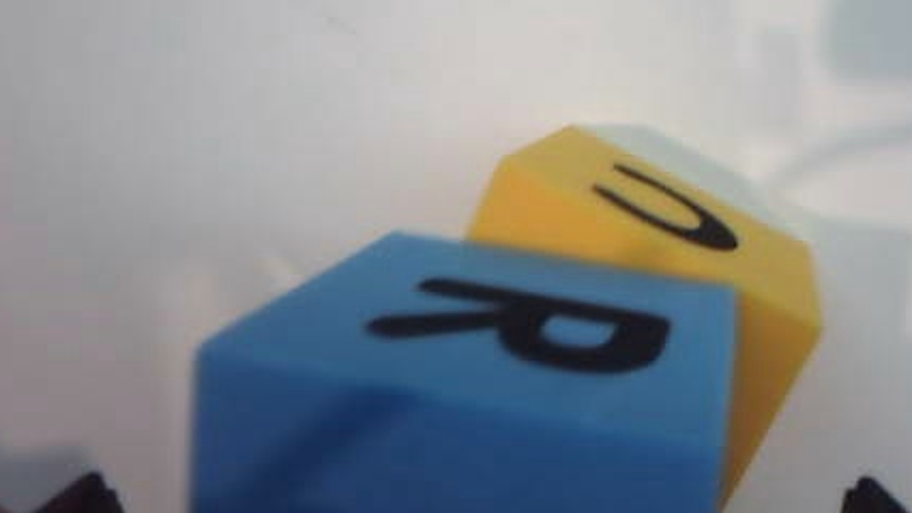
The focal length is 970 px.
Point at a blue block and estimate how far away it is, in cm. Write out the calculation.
Location: (460, 443)
Opposite edges: (196, 443), (722, 443)
Apparent size = 722 - 196 = 526 px
Real size ≈ 4.9 cm
Distance from the camera = focal length × real size / apparent size = 970 × 4.9 / 526 = 9.0 cm
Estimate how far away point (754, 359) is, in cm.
12.9
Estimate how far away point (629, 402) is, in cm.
9.0
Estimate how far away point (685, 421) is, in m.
0.088
